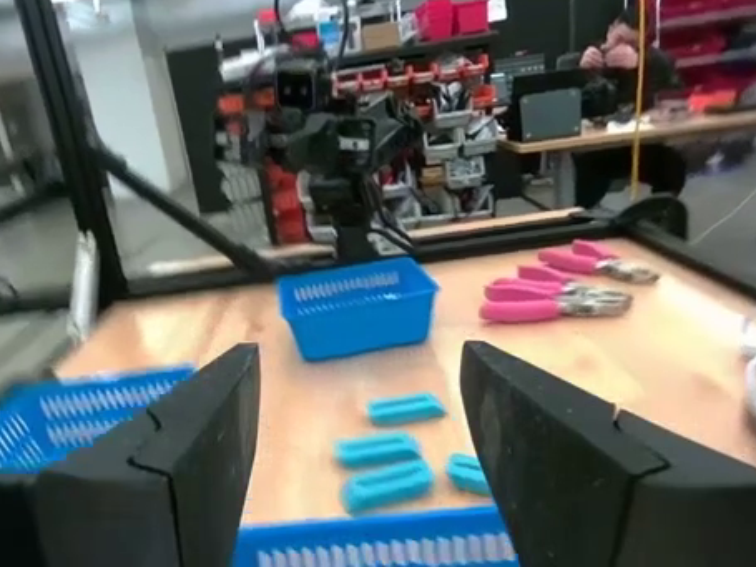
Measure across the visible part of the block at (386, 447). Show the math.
Actual size ~ 5.7 cm
Opposite edges: (334, 456), (416, 442)
Size in pixels = sqrt((416 - 334)**2 + (456 - 442)**2) = 83 px
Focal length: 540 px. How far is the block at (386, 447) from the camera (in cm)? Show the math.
Distance = focal length * actual size / size in pixels = 540 * 5.7 / 83 = 37.1 cm
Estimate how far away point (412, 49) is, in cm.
214.5
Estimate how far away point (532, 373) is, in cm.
8.9
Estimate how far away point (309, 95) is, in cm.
58.6
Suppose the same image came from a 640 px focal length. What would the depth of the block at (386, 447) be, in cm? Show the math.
Distance = focal length * actual size / size in pixels = 640 * 5.7 / 83 = 44.0 cm
